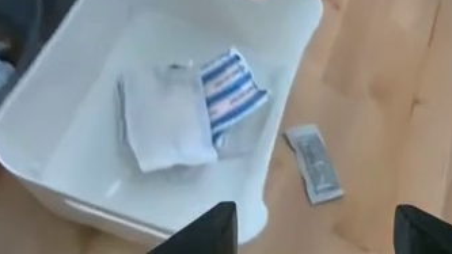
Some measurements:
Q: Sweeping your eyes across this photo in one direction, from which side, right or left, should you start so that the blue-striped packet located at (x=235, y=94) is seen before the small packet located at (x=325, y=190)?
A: Left.
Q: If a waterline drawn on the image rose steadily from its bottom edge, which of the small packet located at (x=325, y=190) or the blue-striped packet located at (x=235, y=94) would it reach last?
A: The blue-striped packet.
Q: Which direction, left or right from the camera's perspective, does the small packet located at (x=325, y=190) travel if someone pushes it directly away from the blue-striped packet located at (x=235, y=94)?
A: Right.
